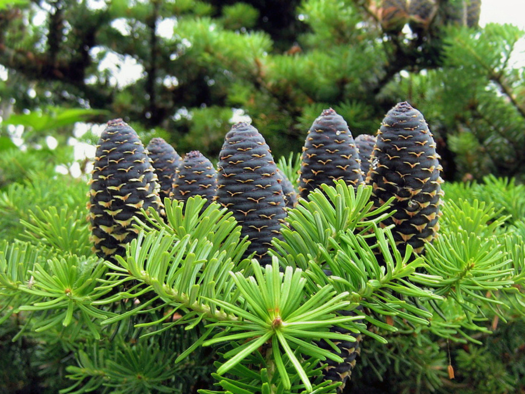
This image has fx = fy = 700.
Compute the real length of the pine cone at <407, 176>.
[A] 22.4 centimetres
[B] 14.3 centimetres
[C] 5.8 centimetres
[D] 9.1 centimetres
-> C
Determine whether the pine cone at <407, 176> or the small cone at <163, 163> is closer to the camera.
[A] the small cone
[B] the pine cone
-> B
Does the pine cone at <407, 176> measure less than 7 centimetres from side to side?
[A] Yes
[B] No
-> A
